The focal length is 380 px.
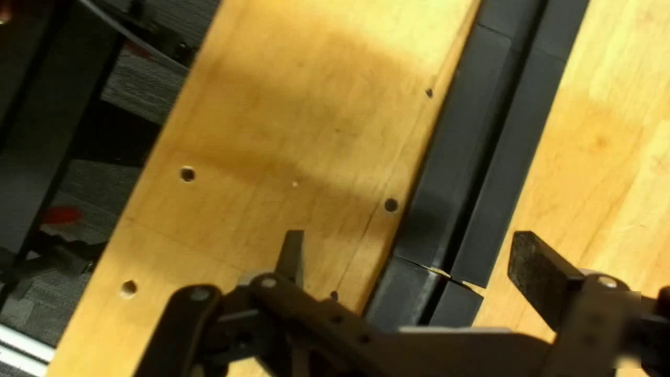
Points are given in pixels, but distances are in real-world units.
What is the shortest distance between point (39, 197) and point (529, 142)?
0.38 meters

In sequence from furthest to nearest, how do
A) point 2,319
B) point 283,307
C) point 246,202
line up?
point 2,319 → point 246,202 → point 283,307

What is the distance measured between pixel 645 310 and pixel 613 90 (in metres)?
0.21

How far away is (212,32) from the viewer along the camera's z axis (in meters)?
0.24

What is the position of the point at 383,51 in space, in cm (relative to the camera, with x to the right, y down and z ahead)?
(3.0, -9.1, 24.9)

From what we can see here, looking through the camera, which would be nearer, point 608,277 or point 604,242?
point 608,277

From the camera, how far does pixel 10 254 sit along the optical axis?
0.31 m

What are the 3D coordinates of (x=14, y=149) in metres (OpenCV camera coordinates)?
(-0.262, -0.033, 0.312)

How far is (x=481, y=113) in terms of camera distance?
243 millimetres

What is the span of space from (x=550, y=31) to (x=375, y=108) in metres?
0.12

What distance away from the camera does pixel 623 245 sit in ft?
0.87

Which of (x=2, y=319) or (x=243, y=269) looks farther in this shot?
(x=2, y=319)

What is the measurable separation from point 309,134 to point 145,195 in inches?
4.32

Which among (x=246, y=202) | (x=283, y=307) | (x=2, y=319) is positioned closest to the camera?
(x=283, y=307)

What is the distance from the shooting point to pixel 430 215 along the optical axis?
251 millimetres

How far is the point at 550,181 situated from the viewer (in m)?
0.26

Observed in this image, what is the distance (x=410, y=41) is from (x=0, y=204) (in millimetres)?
346

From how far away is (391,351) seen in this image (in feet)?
0.25

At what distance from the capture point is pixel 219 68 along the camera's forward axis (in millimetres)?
242

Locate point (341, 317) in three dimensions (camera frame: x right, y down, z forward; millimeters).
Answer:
(1, 30, 90)

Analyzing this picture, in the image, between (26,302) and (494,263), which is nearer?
(494,263)

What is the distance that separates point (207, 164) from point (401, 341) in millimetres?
194

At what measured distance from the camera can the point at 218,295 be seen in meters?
0.10
